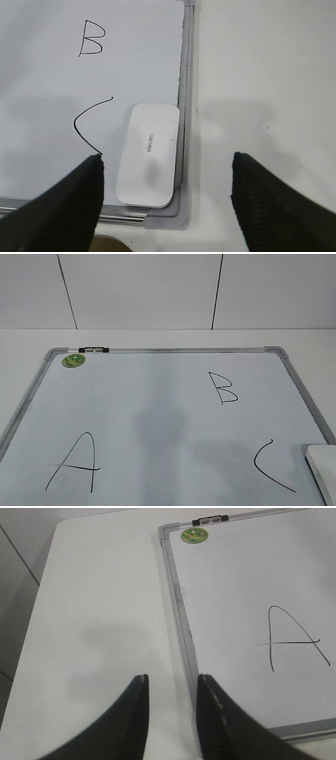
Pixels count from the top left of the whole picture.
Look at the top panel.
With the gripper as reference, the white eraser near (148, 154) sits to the left.
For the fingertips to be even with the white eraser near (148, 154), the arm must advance 14.2 centimetres.
